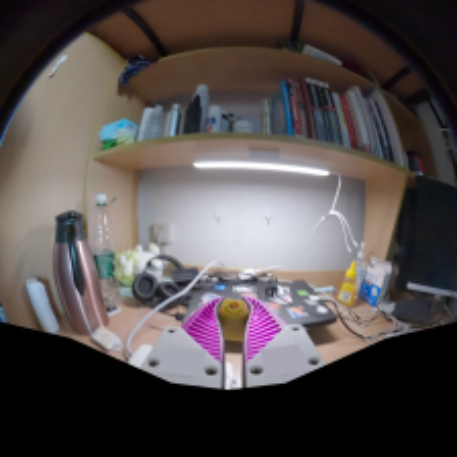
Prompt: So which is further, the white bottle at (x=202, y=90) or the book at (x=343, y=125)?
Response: The white bottle

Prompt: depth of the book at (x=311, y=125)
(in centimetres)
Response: 38.8 centimeters

